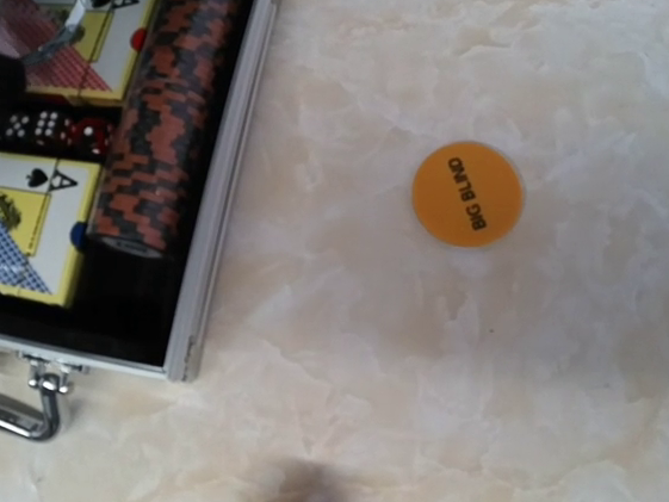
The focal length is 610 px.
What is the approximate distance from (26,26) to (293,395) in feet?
0.73

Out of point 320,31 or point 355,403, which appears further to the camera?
point 320,31

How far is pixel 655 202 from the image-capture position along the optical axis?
26.4cm

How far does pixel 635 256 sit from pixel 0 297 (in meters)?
0.28

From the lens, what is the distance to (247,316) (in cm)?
26.3

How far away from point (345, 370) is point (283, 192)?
8.5cm

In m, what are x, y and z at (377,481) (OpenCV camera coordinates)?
(0.018, 0.095, 0.243)

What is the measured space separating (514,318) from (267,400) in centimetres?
11.1

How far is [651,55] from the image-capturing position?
28.3cm

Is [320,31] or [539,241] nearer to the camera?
[539,241]

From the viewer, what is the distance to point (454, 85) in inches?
11.20

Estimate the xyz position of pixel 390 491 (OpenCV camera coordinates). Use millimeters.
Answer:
(23, 100, 241)

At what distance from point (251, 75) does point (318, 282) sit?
97mm

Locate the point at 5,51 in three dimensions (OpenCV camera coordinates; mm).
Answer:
(-165, -100, 275)

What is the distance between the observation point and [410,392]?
25.1 cm

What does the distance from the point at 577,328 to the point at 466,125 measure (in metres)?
0.10

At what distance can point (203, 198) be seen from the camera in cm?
24.4

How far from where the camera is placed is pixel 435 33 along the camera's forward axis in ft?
0.96

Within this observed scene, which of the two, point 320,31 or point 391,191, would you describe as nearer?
point 391,191

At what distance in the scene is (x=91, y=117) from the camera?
271 millimetres

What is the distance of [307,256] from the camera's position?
0.880 ft
